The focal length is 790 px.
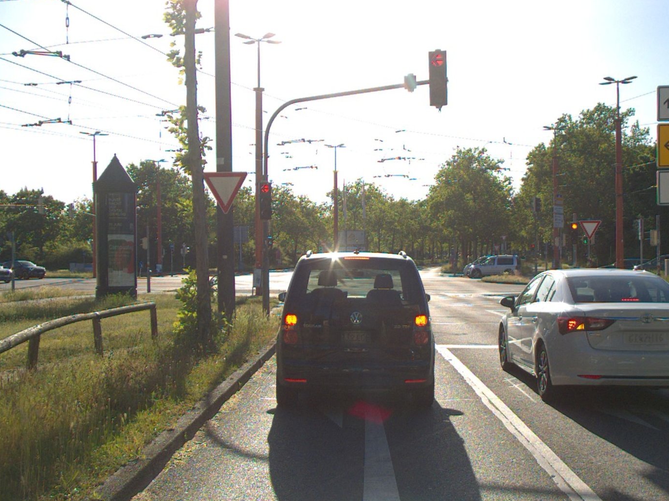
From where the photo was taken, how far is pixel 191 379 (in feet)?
28.8

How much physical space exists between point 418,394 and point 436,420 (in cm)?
84

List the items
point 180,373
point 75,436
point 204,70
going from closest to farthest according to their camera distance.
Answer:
point 75,436, point 180,373, point 204,70

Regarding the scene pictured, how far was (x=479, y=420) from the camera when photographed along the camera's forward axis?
25.4ft

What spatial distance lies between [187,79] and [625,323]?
758 centimetres

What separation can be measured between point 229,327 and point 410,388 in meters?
5.62

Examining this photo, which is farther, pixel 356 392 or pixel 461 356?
pixel 461 356

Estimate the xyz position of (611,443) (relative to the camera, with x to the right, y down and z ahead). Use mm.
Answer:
(2429, 1617, 6792)

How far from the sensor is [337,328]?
763 cm

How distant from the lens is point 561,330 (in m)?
8.47

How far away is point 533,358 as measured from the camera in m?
9.93

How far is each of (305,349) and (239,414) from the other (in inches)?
36.2

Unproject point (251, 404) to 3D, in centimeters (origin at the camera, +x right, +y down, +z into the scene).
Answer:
(-90, 160, 860)

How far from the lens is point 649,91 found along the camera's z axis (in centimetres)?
2208

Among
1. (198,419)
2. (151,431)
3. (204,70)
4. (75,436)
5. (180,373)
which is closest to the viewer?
(75,436)

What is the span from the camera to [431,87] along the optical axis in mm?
16868

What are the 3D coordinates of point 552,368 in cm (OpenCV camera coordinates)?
(244, 126, 870)

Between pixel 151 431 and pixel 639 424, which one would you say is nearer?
pixel 151 431

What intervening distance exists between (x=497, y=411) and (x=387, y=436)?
58.2 inches

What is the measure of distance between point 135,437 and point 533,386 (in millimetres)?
5629

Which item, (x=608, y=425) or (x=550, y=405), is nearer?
(x=608, y=425)

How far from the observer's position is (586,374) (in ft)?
26.5

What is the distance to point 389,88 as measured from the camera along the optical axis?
17.4 meters
